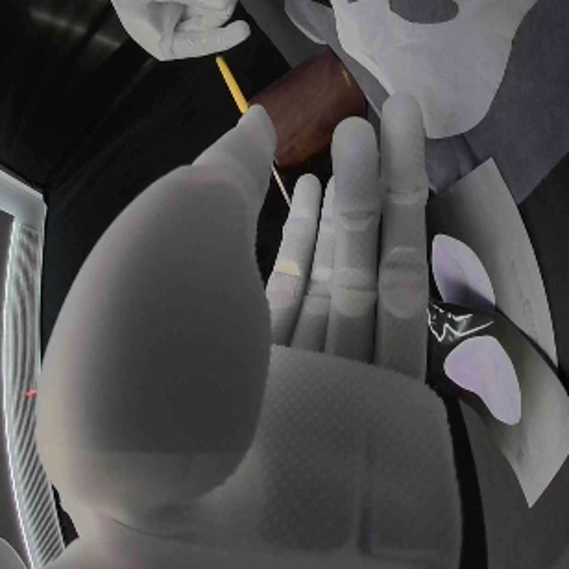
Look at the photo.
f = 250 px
Q: Of pixel 436,335 and pixel 47,331, which lies nearer to the camera? Answer in JSON.
A: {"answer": "pixel 436,335"}
Q: Could you check which is nearer to the camera, pixel 202,102 or pixel 435,87? Answer in JSON.
A: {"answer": "pixel 435,87"}
Q: Which has more distance from the camera: pixel 152,109 or pixel 305,78? Answer in JSON.
A: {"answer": "pixel 152,109"}
Q: I want to know how far pixel 132,161 is from the camera. Answer in inches. Answer in JSON.
A: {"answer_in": 32.8}
